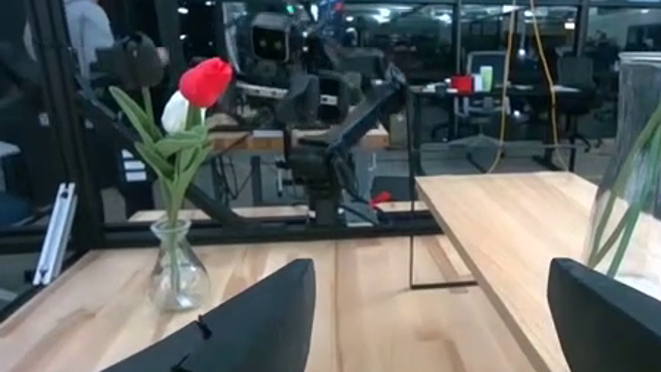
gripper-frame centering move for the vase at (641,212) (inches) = right by 4.7 / down by 1.6
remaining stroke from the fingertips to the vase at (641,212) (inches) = 5.6
